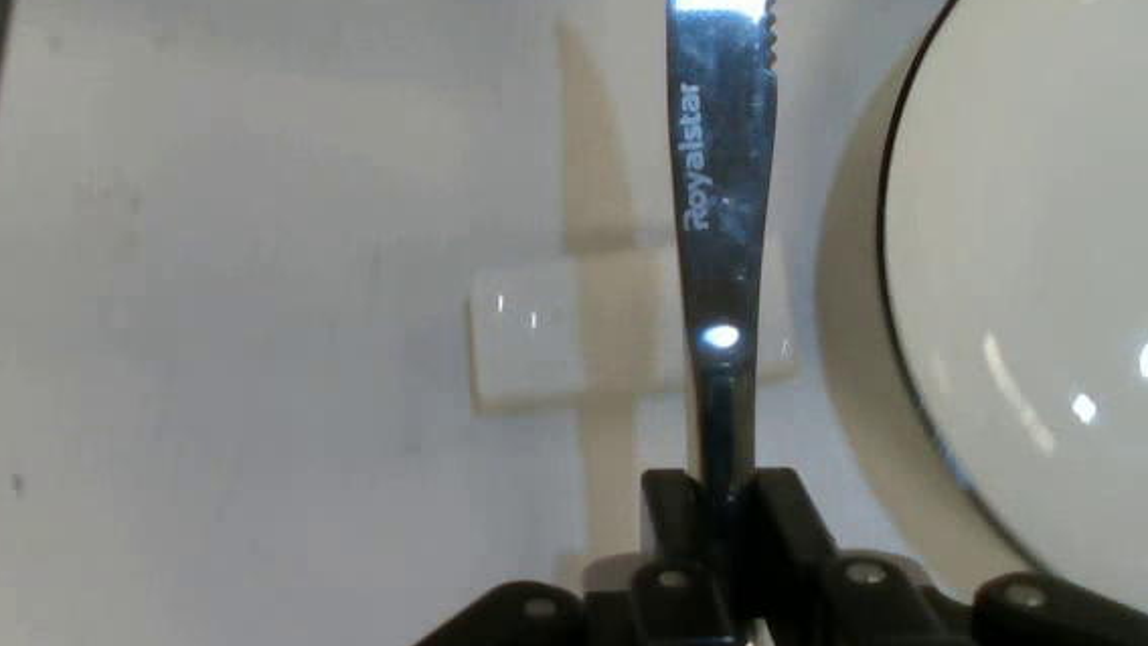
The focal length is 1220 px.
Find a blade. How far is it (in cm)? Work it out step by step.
Pixel: (719, 3)
Opposite edges: (675, 187), (768, 187)
Size in the image = 768 − 675 = 93 px
Actual size ≈ 1.3 cm
Distance from the camera = focal length × actual size ÷ size in the image = 1220 × 1.3 ÷ 93 = 17.1 cm
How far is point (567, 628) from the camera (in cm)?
13.0
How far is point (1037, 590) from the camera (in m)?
0.135
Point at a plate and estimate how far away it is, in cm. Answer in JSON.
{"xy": [1017, 165], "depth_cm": 27.9}
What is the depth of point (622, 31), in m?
0.310
